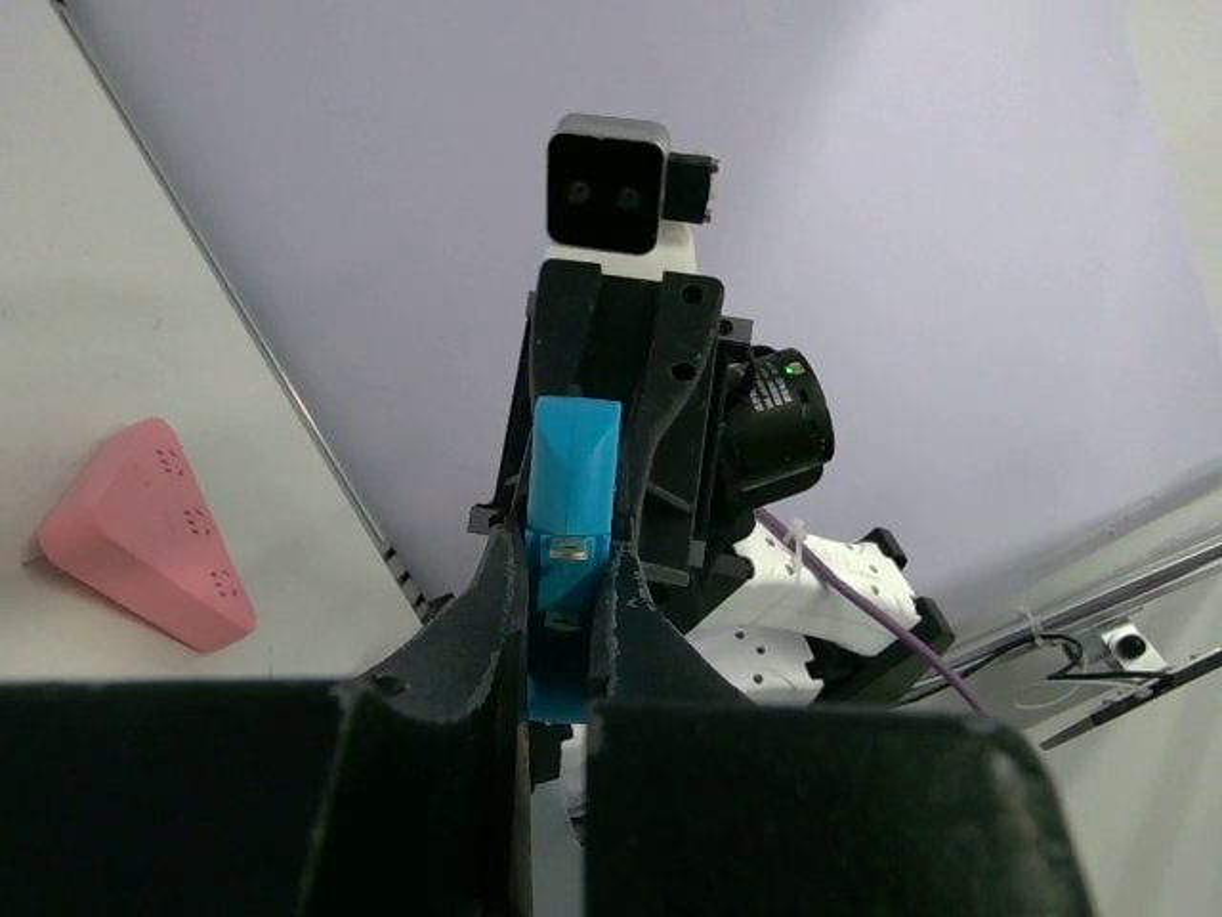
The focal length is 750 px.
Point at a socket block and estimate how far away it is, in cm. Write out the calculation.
Location: (151, 530)
Opposite edges: (92, 457), (174, 638)
Size in pixels = √((174 - 92)² + (638 - 457)²) = 199 px
True size ≈ 11.3 cm
Depth = focal length × true size / size in pixels = 750 × 11.3 / 199 = 42.6 cm
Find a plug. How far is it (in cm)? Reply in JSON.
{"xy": [569, 480], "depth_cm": 13.6}
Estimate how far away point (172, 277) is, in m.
0.618
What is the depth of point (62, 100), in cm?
59.2
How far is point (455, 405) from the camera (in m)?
0.781
